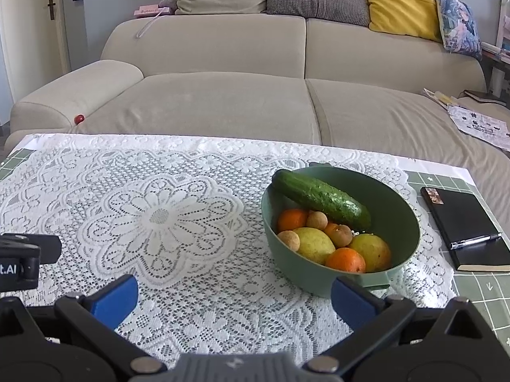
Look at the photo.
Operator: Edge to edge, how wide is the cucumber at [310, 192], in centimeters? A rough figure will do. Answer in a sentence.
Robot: The width across the cucumber at [310, 192] works out to 4 centimeters.
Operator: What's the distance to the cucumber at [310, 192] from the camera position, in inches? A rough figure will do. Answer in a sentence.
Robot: The depth of the cucumber at [310, 192] is 14 inches.
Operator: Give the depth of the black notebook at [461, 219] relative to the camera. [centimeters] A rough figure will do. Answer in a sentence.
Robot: In camera coordinates, the black notebook at [461, 219] has a depth of 43 centimeters.
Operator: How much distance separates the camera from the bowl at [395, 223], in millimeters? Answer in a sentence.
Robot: The bowl at [395, 223] appears at a camera distance of 369 millimeters.
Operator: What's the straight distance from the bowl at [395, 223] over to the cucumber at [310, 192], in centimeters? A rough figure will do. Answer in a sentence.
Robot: The real-world distance between the bowl at [395, 223] and the cucumber at [310, 192] is approximately 13 centimeters.
